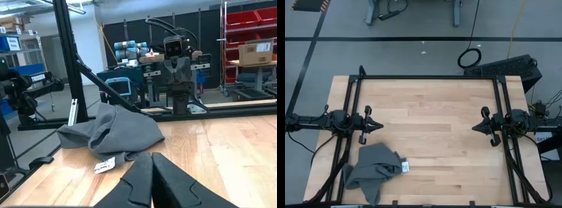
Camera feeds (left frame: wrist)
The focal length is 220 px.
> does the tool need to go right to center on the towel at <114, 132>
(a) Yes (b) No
b
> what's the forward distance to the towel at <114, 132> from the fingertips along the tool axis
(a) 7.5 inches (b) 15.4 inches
b
